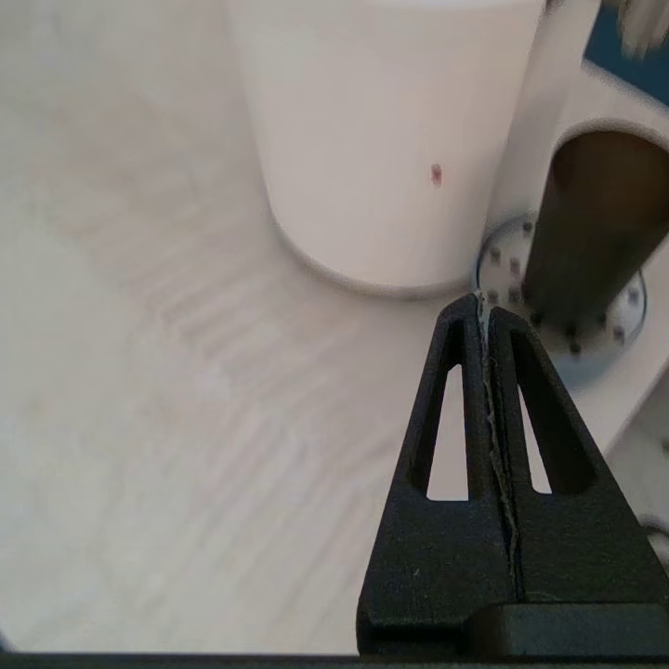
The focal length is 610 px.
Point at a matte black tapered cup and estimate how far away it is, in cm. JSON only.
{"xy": [619, 193], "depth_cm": 36.2}
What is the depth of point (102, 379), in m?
0.407
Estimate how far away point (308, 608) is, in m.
0.349
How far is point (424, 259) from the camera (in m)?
0.408
